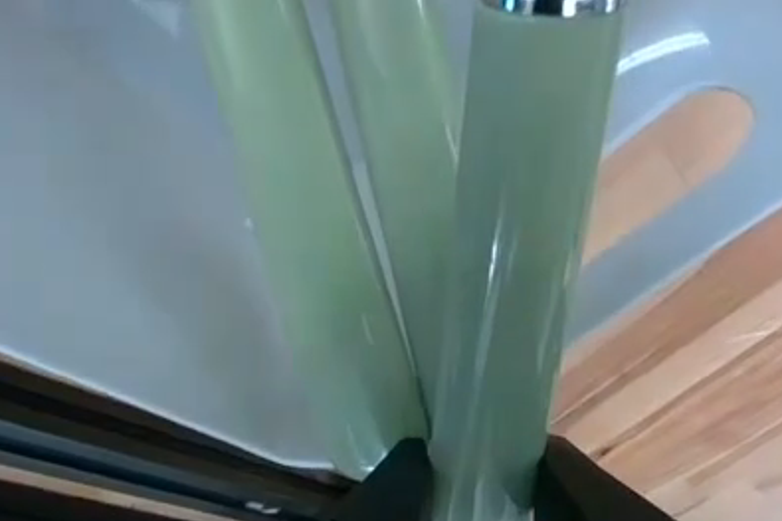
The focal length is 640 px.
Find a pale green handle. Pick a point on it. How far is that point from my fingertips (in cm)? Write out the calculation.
Where the fingertips would meet: pixel (487, 471), depth ~ 11.0 cm
Pale green handle: pixel (545, 58), depth ~ 6.0 cm
Forward = object depth - fingertip depth = 6.0 - 11.0 = -5.0 cm
Right of the fingertips ~ 0.1 cm
Down from the fingertips ~ -4.7 cm
Total distance = sqrt(forward**2 + right**2 + down**2) = sqrt((-5.0)**2 + 0.1**2 + (-4.7)**2) = 6.9 cm
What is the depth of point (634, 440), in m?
0.317
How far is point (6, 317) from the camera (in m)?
0.172
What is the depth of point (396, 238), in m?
0.096
